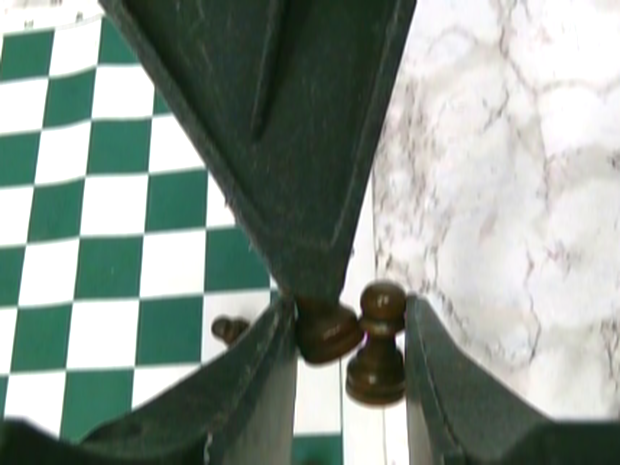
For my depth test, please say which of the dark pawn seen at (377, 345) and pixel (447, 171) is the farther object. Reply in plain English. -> Checking the dark pawn seen at (377, 345) against pixel (447, 171), the farther from the camera turns out to be pixel (447, 171).
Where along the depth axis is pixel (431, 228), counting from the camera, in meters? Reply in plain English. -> The camera depth at pixel (431, 228) is 0.325 metres.
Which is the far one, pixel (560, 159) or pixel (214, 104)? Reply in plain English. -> Of the two, pixel (560, 159) and pixel (214, 104), the farther is pixel (560, 159).
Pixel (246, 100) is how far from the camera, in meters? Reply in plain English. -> The camera depth at pixel (246, 100) is 0.123 metres.
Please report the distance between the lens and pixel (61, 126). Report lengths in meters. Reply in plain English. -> The depth of pixel (61, 126) is 0.402 metres.
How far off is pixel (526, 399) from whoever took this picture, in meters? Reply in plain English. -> Pixel (526, 399) is at a depth of 0.288 metres.
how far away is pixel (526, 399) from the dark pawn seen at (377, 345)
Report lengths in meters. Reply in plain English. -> From the dark pawn seen at (377, 345) to pixel (526, 399) it is 0.179 metres.
